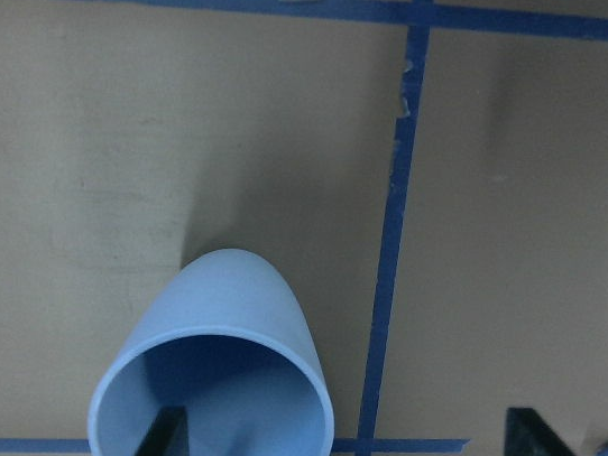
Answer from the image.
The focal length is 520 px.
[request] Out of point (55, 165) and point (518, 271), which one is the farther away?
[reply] point (518, 271)
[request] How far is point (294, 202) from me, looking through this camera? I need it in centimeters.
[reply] 25.7 cm
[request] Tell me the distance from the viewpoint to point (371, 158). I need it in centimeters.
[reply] 25.3 cm
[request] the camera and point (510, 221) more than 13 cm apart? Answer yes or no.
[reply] yes
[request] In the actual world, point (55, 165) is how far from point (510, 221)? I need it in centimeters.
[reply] 22.6 cm
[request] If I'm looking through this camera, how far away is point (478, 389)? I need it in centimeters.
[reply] 30.1 cm
